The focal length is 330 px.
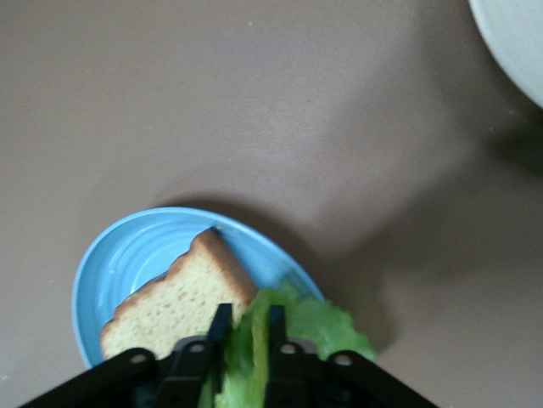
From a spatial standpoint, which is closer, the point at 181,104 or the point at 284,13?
the point at 284,13

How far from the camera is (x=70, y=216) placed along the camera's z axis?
25.6 centimetres

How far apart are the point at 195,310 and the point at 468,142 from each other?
18.4cm

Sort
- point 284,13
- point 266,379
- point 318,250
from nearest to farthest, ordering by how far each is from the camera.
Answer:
point 266,379 → point 284,13 → point 318,250

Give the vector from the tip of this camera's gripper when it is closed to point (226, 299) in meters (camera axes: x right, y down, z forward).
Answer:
(-0.018, -0.002, 0.038)

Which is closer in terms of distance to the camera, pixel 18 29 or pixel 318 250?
pixel 318 250

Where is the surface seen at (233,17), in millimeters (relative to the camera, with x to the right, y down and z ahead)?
(-22, -105, 183)

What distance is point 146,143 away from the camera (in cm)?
21.9

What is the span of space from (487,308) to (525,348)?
3.1 cm

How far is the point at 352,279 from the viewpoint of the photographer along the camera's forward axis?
0.200m

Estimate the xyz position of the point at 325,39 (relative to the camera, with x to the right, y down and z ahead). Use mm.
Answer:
(27, -87, 172)

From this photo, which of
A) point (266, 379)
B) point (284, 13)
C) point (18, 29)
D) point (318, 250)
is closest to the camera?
point (266, 379)

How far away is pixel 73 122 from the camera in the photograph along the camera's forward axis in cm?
23.3

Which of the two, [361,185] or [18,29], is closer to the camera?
[361,185]

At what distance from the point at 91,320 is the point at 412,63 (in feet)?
0.910

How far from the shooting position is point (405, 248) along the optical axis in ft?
0.613

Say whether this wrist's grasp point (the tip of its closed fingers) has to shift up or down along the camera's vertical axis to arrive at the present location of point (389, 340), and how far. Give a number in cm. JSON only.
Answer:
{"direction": "down", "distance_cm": 2.4}

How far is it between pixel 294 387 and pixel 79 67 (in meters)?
0.237

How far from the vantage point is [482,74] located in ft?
0.505

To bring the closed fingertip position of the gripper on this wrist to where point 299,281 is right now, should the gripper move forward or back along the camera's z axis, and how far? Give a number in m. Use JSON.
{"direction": "forward", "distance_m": 0.031}

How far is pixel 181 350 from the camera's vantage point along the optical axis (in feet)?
0.384

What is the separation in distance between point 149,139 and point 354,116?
13.3 centimetres

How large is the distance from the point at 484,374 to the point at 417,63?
0.591 ft

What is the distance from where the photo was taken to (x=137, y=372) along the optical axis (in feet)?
0.341

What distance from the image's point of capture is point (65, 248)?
0.875ft

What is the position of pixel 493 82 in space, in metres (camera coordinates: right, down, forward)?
(0.103, -0.058, 0.153)

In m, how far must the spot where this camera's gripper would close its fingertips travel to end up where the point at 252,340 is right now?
0.028
